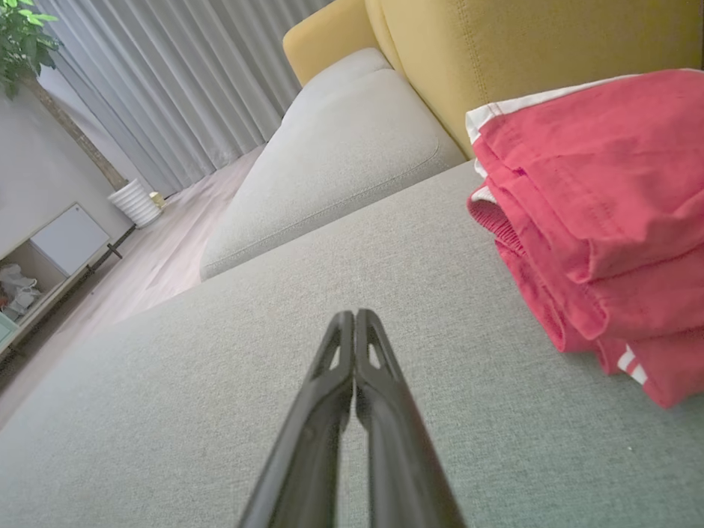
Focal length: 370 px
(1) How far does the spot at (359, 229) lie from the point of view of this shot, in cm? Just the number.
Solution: 41.7
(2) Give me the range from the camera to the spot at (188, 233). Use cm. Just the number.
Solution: 247.4
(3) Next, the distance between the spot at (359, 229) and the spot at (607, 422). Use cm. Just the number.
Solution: 29.9
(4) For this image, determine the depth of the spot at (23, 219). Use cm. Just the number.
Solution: 258.1
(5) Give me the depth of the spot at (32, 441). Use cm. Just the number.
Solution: 39.9
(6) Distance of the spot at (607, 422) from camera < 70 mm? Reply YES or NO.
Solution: NO
